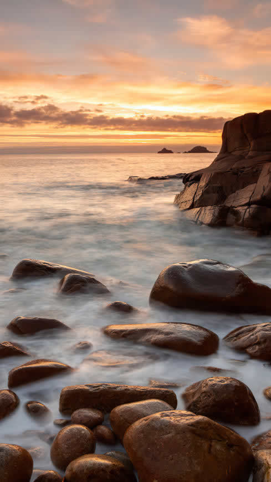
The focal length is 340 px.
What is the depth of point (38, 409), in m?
2.127
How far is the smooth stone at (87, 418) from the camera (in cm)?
195.5
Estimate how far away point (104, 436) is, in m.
1.846
